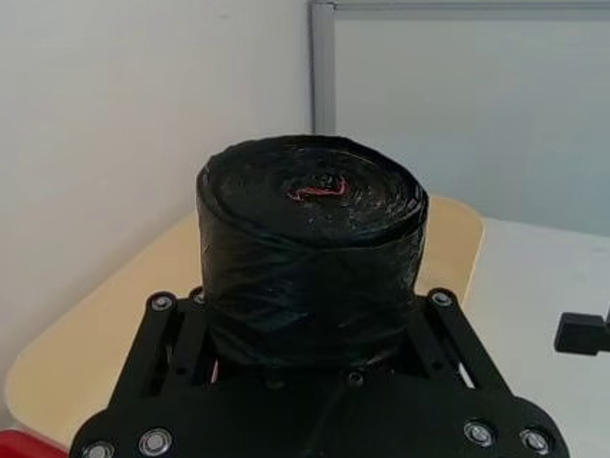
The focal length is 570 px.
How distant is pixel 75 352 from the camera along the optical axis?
1.326ft

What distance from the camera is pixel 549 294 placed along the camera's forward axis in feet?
2.045

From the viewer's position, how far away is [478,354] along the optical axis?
0.488ft

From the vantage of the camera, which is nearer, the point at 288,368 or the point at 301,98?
the point at 288,368

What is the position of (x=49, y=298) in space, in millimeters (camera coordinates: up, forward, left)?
(-52, 420, 192)

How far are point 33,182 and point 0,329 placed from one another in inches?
4.11

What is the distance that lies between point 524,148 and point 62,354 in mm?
621

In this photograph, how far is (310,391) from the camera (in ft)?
0.428

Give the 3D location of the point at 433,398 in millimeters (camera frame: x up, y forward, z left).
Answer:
(-38, 129, -29)

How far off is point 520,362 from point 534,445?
17.72 inches

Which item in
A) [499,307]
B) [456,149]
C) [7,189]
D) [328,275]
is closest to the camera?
[328,275]

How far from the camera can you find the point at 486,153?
779mm

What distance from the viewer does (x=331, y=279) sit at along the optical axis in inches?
4.94

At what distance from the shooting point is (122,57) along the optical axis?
43.2cm

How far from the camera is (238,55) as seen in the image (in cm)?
59.8

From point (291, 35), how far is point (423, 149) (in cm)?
24.8

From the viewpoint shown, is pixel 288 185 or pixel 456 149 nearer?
pixel 288 185

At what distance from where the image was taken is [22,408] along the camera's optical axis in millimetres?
354

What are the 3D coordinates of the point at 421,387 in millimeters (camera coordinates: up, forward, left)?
(-36, 132, -27)

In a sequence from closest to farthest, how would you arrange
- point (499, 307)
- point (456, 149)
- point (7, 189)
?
point (7, 189)
point (499, 307)
point (456, 149)

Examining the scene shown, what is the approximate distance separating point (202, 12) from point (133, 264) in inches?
9.51

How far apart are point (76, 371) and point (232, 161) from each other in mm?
312

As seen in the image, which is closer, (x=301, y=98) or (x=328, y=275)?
(x=328, y=275)
